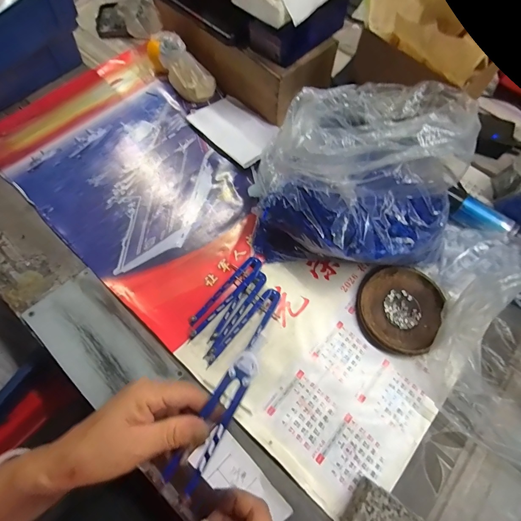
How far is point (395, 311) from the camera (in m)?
0.401
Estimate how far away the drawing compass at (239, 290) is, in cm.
41.2
